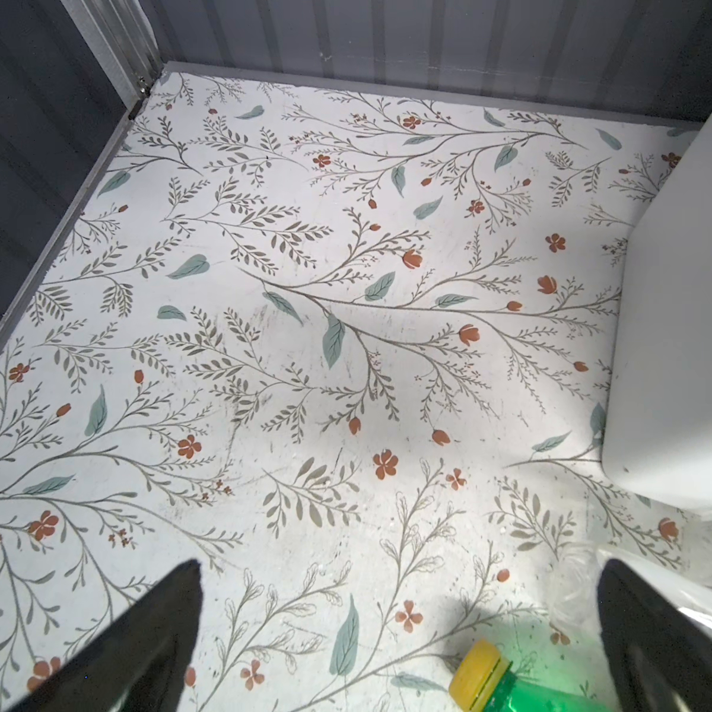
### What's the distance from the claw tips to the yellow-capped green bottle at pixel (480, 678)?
13.7 centimeters in a straight line.

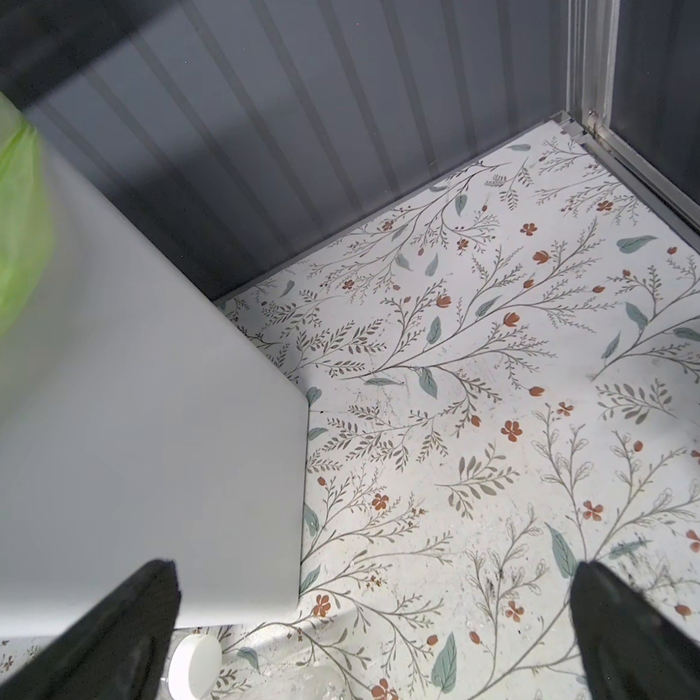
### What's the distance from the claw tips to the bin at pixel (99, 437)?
17.5 centimeters in a straight line.

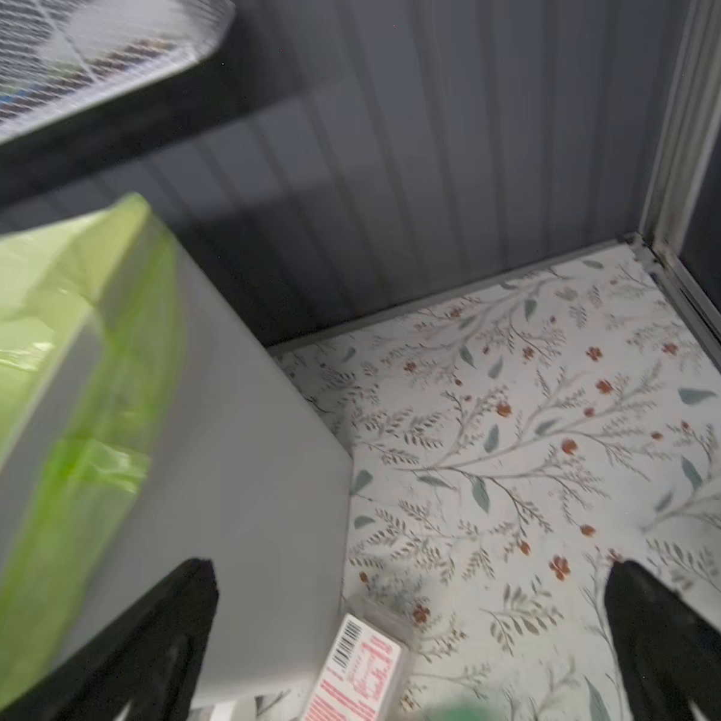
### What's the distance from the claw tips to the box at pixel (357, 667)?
28.1 centimeters in a straight line.

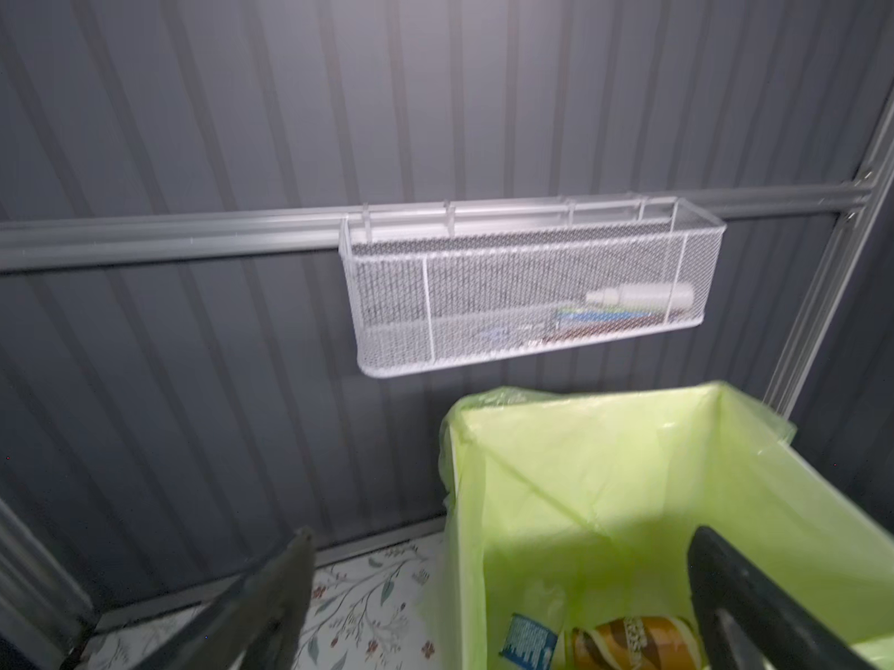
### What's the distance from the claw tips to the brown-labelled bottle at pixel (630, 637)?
44.8 centimeters in a straight line.

